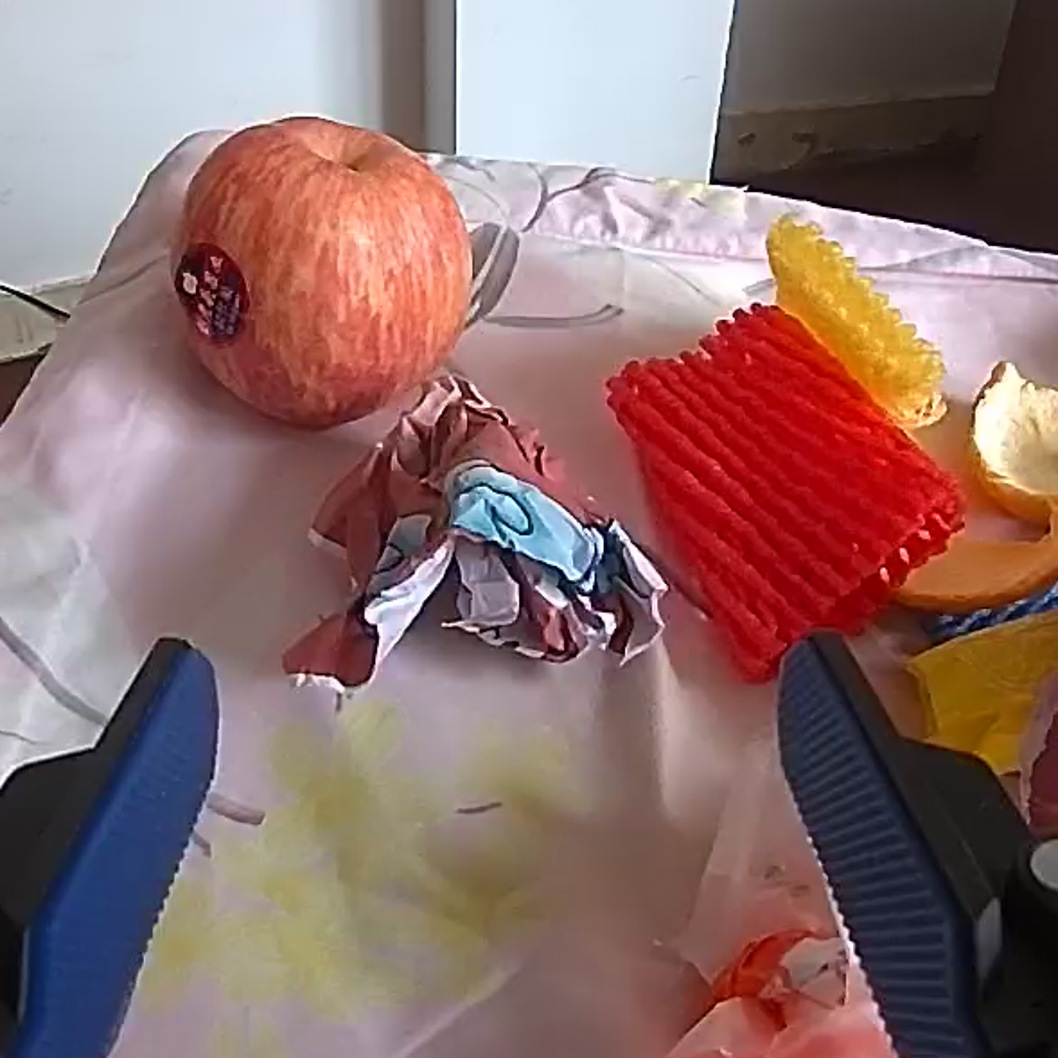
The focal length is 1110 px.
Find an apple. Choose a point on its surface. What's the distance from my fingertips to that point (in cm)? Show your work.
Where the fingertips would meet: pixel (502, 664), depth ≈ 13.1 cm
Apple: pixel (317, 254), depth ≈ 26.6 cm
Ahead = object depth - fingertip depth = 26.6 - 13.1 = 13.5 cm
Right of the fingertips ≈ -4.5 cm
Down from the fingertips ≈ -6.4 cm
Straight-line distance = sqrt(ahead^2 + right^2 + down^2) = sqrt(13.5^2 + (-4.5)^2 + (-6.4)^2) = 15.6 cm
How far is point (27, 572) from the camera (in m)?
0.25
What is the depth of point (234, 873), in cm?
20.1
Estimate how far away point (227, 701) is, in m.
0.23
